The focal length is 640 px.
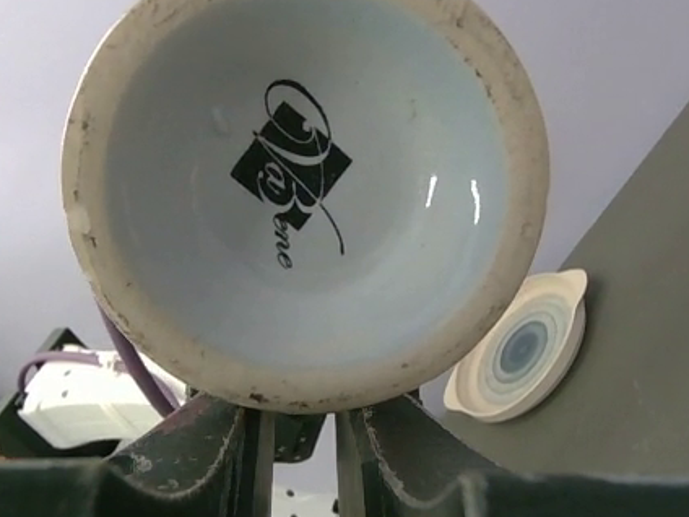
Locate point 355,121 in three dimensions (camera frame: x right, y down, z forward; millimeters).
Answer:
(2, -20, 95)

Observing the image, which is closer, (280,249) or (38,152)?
(280,249)

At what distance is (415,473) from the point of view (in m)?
0.071

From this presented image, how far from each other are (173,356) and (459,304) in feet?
0.139

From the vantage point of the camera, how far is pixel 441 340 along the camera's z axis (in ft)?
0.310

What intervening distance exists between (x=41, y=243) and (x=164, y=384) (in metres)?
0.439

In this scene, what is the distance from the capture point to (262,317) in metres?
0.097

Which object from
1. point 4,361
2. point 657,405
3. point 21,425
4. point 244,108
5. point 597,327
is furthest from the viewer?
point 4,361

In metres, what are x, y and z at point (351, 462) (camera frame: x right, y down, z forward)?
(0.001, 0.028, 0.089)

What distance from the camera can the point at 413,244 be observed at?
9.8cm

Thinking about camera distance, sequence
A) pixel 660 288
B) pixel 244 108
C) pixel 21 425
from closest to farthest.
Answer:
pixel 244 108 → pixel 21 425 → pixel 660 288

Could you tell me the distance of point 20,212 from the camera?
2.421 ft

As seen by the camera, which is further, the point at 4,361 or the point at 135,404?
the point at 4,361

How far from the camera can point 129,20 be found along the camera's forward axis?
0.082 m

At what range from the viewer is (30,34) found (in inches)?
27.31

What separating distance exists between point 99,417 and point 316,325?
1.245ft

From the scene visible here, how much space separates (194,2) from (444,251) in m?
0.050

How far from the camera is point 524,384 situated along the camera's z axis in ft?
2.240

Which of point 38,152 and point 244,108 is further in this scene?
point 38,152

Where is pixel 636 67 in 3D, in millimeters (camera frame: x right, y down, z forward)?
(358, -235, 786)

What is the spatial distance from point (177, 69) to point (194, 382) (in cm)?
4.5

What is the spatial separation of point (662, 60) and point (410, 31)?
825 millimetres

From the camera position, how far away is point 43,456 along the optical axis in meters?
0.459
